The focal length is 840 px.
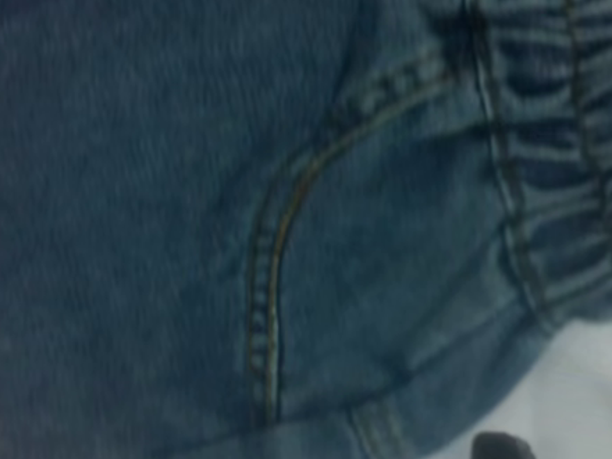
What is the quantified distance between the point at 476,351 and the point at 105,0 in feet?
0.49

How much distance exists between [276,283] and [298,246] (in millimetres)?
12

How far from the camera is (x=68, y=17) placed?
10.28 inches

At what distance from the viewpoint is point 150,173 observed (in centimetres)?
25.4

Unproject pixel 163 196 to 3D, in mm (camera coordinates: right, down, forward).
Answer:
(-42, -10, 253)

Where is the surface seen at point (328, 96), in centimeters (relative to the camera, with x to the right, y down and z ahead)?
(0.7, -3.8, 24.2)

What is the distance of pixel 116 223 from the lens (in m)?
0.26

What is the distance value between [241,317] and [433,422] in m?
0.06

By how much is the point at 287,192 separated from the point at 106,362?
0.07 meters

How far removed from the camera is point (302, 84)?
0.24 meters

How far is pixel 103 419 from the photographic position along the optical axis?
0.26 meters

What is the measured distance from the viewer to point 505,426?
0.24 meters

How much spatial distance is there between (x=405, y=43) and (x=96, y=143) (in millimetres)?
96

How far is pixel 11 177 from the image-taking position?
26.5 centimetres

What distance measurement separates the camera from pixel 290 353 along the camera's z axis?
0.800ft

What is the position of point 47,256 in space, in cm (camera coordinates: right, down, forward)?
(-7.8, 0.8, 26.1)

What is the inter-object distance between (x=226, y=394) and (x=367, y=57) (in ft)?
0.34

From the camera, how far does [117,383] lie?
0.835 ft
